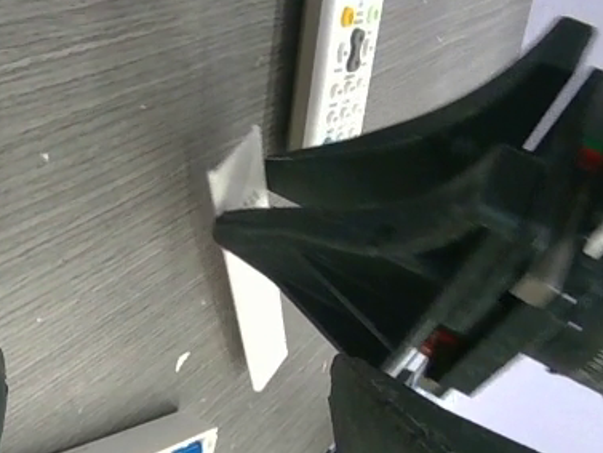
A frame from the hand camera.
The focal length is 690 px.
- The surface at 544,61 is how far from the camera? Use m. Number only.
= 0.197
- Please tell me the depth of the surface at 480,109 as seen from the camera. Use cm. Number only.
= 21.3
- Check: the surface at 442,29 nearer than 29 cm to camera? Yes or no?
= no
